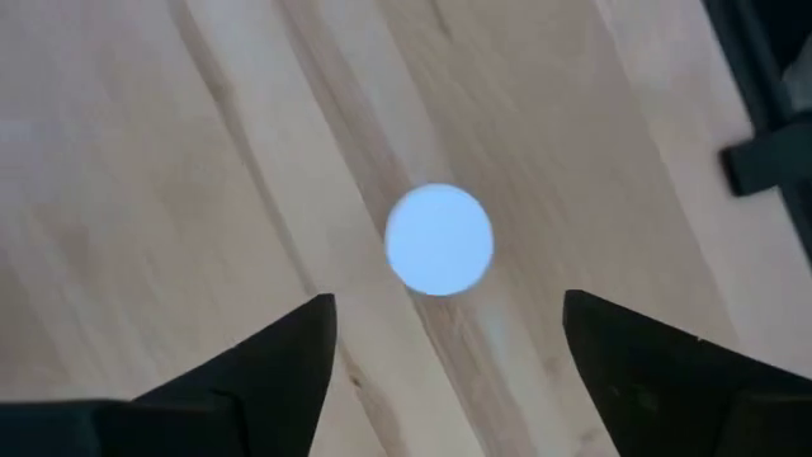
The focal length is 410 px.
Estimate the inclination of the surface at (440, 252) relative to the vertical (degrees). 85°
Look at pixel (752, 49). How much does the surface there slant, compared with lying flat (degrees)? 2°
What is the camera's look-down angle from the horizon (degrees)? 85°
